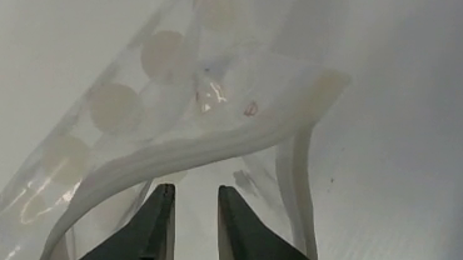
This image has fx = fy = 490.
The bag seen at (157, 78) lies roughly 15.6 centimeters from the fingertips.
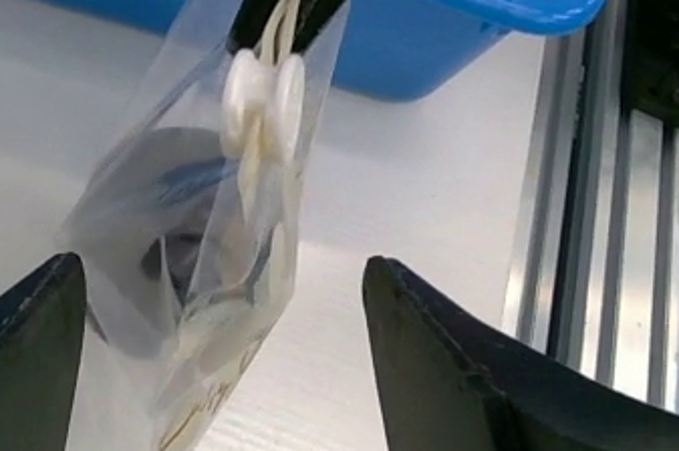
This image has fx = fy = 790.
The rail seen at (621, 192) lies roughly 38.0 centimeters from the fingertips.
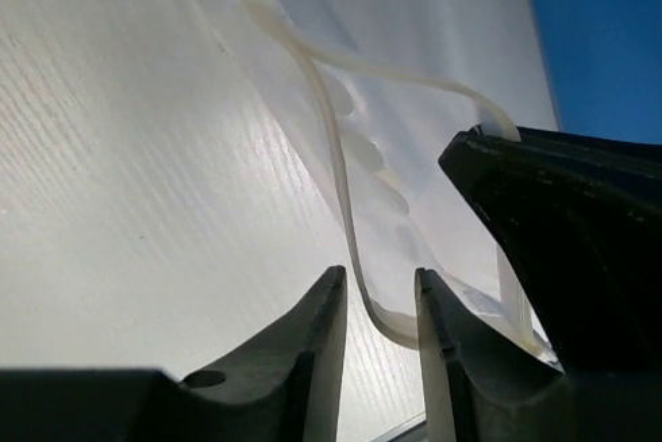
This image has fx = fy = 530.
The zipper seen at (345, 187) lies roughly 10.9 centimeters from the fingertips.
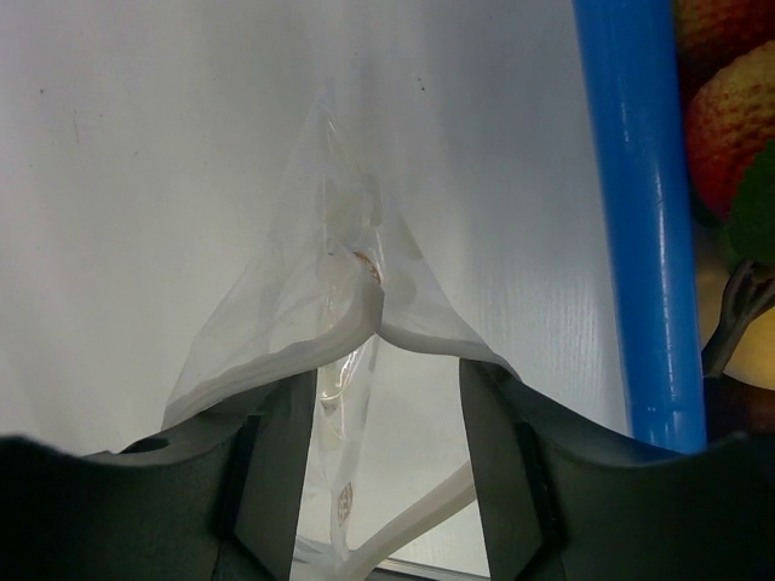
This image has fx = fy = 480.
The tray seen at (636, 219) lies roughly 8.0 centimeters from the fingertips.
